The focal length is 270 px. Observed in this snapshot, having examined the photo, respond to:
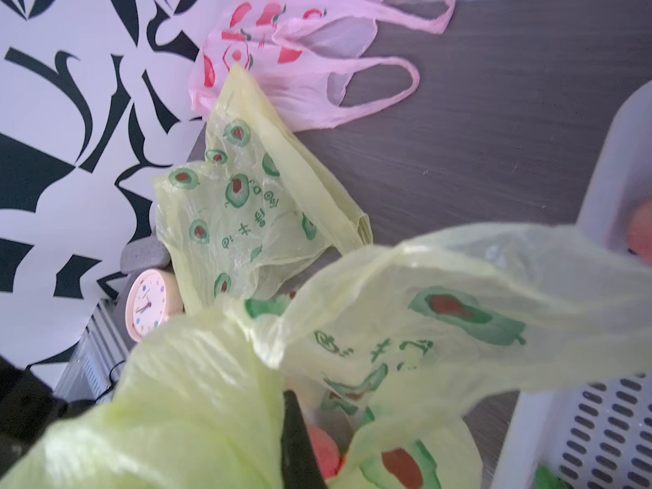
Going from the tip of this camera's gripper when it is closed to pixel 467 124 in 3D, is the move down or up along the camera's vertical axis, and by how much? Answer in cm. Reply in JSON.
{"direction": "up", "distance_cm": 17.7}

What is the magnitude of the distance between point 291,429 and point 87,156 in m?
0.637

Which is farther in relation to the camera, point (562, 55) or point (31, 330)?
point (31, 330)

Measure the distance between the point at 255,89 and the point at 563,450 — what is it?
0.518m

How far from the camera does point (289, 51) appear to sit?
0.445m

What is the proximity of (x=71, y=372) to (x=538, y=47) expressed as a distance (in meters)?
0.975

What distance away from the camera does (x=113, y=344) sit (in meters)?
0.521

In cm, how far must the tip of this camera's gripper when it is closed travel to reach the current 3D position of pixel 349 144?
35.4

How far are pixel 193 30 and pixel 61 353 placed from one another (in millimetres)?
742

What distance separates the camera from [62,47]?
1.295 feet

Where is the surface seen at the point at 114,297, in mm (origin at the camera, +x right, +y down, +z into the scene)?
(-527, 123, 612)

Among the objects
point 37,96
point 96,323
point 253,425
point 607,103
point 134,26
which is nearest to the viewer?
point 253,425

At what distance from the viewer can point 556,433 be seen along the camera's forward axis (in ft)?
0.788

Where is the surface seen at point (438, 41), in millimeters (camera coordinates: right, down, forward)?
(140, -241, 376)

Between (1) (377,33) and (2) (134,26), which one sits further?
(2) (134,26)

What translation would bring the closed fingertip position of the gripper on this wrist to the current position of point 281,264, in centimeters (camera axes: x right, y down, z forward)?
(-5.4, -2.4, 29.6)

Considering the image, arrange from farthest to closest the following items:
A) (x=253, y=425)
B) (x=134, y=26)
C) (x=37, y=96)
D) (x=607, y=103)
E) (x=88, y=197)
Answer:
(x=88, y=197) > (x=134, y=26) > (x=37, y=96) > (x=607, y=103) > (x=253, y=425)

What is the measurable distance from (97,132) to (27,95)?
4.12 inches

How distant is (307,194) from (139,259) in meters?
0.382

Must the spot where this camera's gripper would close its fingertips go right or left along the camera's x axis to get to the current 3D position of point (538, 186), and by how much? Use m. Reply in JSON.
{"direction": "right", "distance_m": 0.213}

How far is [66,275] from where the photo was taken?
1.679 ft

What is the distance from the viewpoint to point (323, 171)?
38.3cm

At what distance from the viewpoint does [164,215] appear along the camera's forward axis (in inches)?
18.17

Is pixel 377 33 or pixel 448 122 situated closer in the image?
pixel 448 122

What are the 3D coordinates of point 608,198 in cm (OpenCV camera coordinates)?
(15.8, -2.4, 18.2)

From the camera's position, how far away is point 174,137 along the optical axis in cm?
59.0

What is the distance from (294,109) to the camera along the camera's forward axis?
434mm
